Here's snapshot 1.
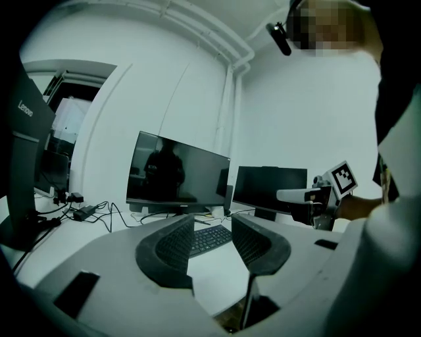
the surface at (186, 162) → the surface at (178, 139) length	32 centimetres
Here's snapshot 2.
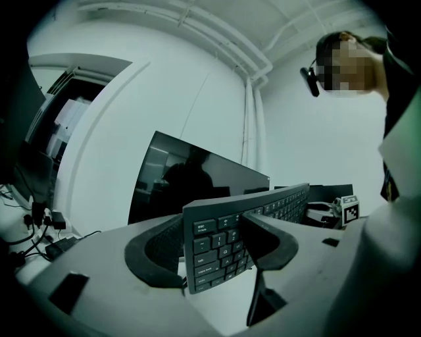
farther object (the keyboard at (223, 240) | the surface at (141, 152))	the surface at (141, 152)
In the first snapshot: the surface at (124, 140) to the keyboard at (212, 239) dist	79 centimetres
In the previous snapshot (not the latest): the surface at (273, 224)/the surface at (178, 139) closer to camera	the surface at (273, 224)
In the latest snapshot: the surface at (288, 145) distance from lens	91 centimetres
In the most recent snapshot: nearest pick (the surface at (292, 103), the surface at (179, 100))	the surface at (179, 100)
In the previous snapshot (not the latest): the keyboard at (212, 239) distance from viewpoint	39 centimetres
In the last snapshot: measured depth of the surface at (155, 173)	26 centimetres
